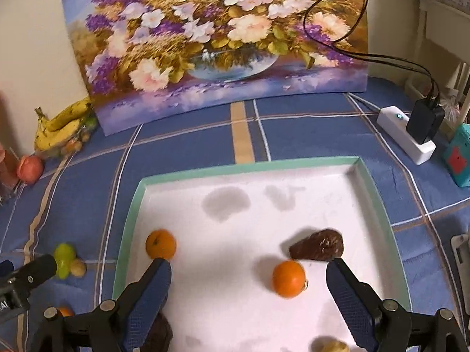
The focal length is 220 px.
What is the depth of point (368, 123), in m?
0.323
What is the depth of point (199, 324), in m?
0.186
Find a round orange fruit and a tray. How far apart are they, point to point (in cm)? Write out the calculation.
Round orange fruit: pixel (288, 277), depth ≈ 17.5 cm
Tray: pixel (233, 219), depth ≈ 24.8 cm
Gap across the image ≈ 6.7 cm
Depth gap = 24.8 - 17.5 = 7.3 cm
Distance = sqrt(gap across the image^2 + depth gap^2) = sqrt(6.7^2 + 7.3^2) = 9.9 cm
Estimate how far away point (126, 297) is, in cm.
7.2
